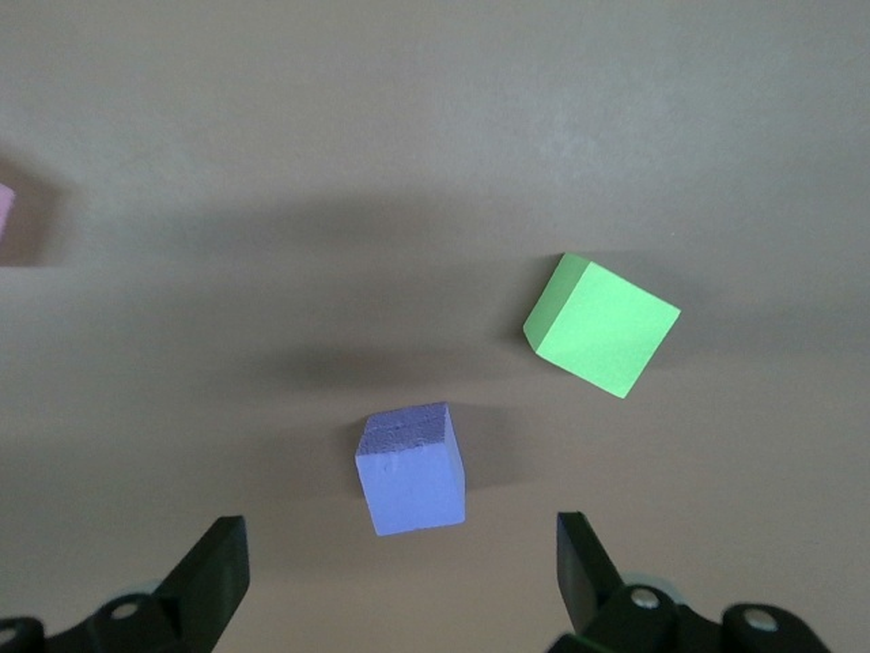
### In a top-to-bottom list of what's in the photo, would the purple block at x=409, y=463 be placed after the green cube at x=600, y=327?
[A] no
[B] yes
[B]

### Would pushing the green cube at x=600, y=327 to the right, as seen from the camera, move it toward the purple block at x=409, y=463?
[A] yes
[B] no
[B]

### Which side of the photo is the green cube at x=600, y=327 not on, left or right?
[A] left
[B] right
[A]

